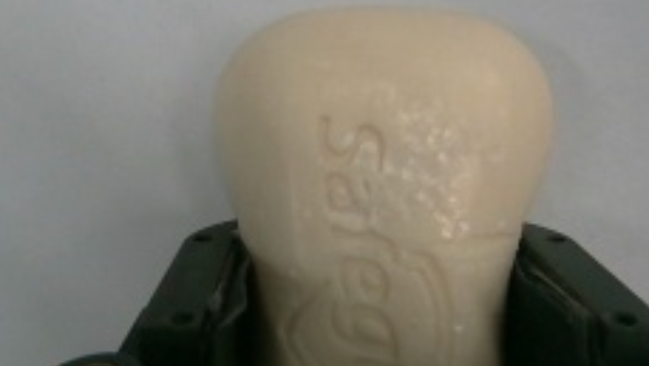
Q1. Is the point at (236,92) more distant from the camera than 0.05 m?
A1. Yes

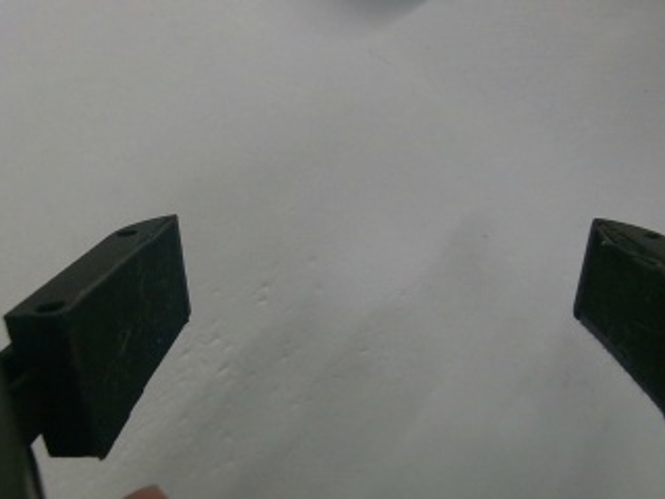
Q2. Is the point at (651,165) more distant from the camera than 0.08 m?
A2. Yes

